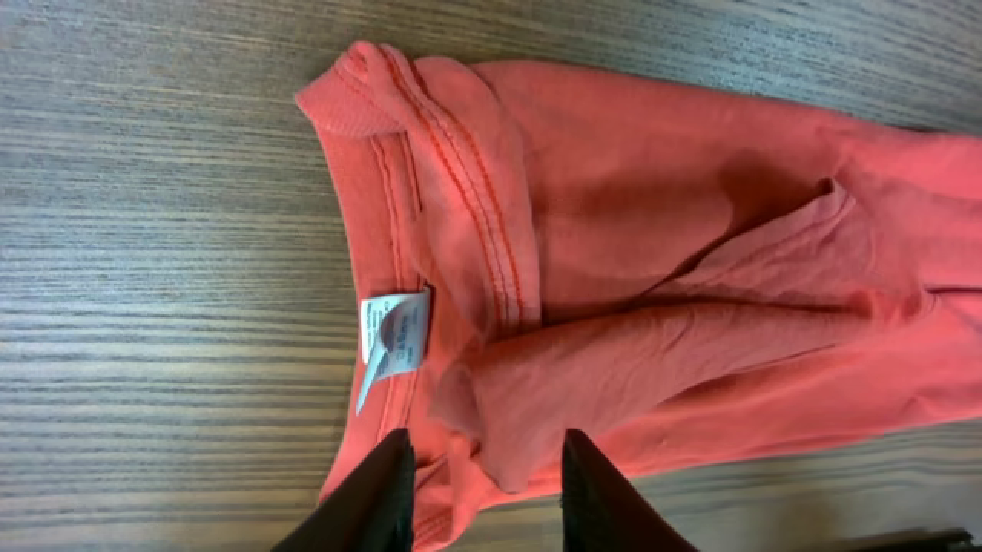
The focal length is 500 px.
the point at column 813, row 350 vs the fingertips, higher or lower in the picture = Higher
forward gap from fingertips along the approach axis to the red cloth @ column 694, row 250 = 10.7 centimetres
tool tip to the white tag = 8.6 centimetres
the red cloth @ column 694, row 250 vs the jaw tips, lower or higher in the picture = Higher
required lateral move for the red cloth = Right
